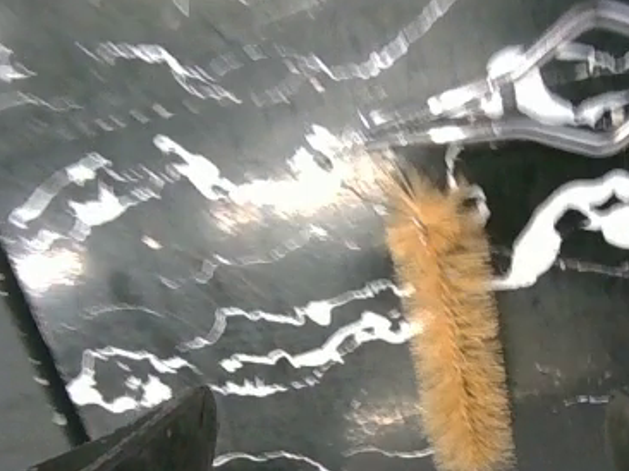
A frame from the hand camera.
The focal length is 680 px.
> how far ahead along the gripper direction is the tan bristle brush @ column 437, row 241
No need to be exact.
2 in ahead.
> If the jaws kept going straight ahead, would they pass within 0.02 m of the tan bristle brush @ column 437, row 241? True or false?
true
